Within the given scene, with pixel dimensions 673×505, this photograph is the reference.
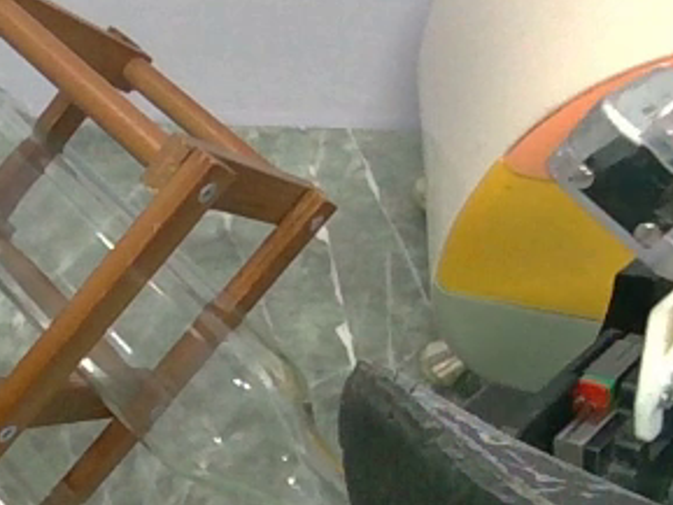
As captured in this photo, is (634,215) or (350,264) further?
(350,264)

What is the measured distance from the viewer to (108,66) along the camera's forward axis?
0.425 meters

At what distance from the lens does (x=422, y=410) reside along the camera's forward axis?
12.6cm

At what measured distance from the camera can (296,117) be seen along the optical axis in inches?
26.68

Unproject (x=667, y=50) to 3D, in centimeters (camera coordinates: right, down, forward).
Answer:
(11.5, -7.3, 40.1)

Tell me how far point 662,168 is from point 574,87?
178mm

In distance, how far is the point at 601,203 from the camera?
0.823 ft

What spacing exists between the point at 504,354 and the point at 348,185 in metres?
0.178

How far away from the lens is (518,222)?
0.452 metres

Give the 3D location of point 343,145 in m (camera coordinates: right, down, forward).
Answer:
(0.001, -0.070, 0.676)

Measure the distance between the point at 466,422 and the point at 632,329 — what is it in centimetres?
17.2

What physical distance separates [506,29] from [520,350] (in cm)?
15.3

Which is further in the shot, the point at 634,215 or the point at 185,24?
the point at 185,24

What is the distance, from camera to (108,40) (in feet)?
1.368

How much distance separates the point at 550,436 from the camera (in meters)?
0.245

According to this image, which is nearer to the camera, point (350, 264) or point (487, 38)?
point (487, 38)

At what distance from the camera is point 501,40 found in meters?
0.475
